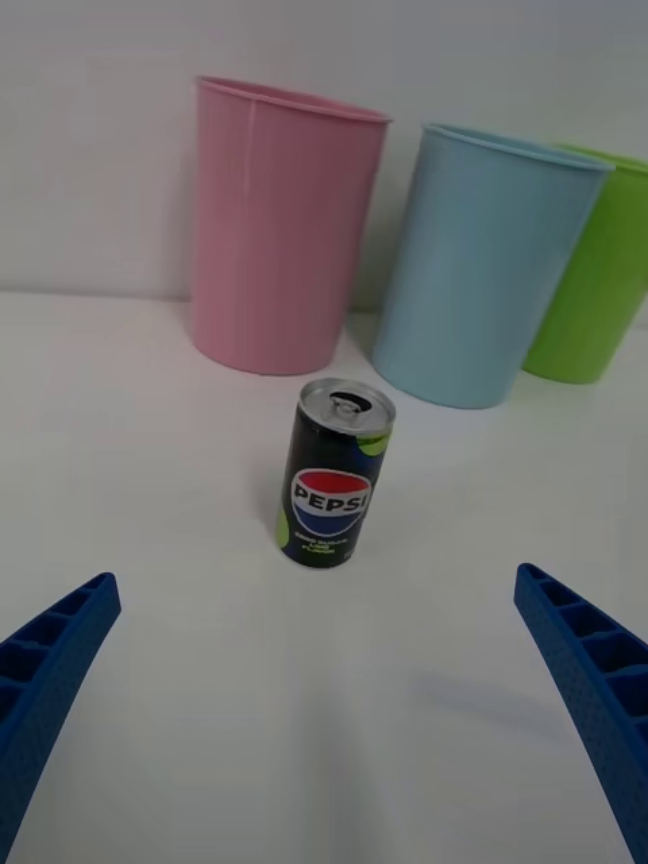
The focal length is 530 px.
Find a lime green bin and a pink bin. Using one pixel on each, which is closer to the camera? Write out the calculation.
Lime green bin: at (596, 270), depth ≈ 53.0 cm
Pink bin: at (277, 227), depth ≈ 42.5 cm
Comparison: 42.5 < 53.0
Closer to the camera: pink bin
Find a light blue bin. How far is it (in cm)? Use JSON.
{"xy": [478, 265], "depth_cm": 43.6}
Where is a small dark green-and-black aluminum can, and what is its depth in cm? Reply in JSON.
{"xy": [336, 492], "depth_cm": 28.2}
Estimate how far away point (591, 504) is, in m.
0.419
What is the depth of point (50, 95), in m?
0.471
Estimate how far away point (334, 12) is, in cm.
48.2
